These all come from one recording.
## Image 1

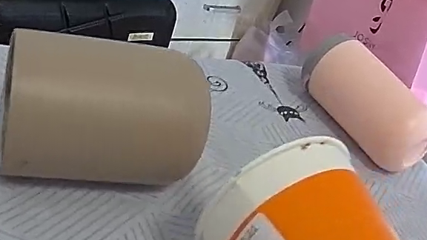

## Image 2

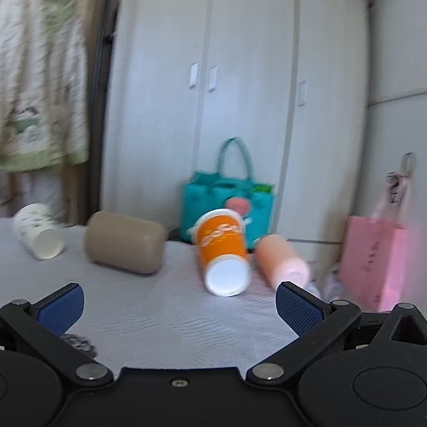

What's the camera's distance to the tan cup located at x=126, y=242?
41 cm

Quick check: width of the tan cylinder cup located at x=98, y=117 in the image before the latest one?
8 cm

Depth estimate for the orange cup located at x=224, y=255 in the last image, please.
39 cm

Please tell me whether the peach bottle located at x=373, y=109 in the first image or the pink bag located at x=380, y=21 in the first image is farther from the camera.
the pink bag

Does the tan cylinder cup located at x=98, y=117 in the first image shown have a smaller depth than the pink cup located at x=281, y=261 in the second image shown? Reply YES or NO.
YES

